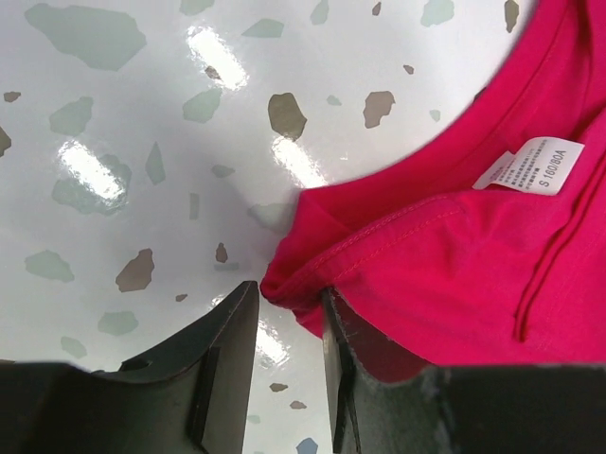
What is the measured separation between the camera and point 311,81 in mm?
145

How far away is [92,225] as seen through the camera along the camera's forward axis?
13.9 cm

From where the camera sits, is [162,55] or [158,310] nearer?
[162,55]

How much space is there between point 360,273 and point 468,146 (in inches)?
2.98

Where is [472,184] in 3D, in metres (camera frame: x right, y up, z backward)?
(0.076, 0.021, -0.171)

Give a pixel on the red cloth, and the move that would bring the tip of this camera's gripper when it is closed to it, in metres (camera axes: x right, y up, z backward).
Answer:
(454, 266), offset (0.079, 0.007, -0.030)

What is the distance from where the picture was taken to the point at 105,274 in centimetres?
14.5

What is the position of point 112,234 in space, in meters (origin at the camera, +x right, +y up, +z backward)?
(-0.076, -0.002, -0.142)

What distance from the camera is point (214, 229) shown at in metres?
0.151

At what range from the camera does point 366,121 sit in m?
0.154

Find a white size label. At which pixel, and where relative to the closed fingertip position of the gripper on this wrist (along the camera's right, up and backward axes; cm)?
(530,164), offset (10.3, 5.3, -0.9)

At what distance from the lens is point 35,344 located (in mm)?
146

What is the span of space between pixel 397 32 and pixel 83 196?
0.450 ft

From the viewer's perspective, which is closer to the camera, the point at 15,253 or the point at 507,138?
the point at 15,253

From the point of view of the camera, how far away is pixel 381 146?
0.521 feet

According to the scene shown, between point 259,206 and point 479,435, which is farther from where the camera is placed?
point 259,206

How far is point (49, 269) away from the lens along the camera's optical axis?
13.9cm

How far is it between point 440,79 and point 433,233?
0.067 metres

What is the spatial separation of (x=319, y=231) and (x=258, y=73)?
0.220 feet
